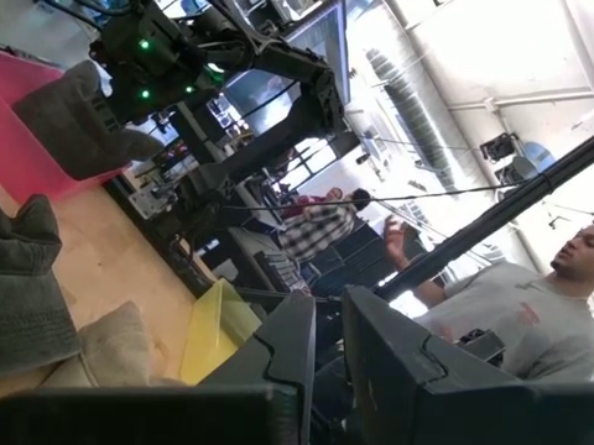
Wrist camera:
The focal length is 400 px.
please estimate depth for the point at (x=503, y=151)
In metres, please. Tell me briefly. 3.852 metres or so.
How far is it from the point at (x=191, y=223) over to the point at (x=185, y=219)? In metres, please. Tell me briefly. The distance is about 0.013 metres.
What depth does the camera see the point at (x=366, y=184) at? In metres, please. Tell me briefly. 4.936 metres, roughly.
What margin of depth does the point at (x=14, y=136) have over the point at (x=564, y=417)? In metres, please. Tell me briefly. Depth difference is 0.382 metres.
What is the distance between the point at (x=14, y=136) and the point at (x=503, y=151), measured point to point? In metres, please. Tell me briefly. The distance is about 4.154 metres.
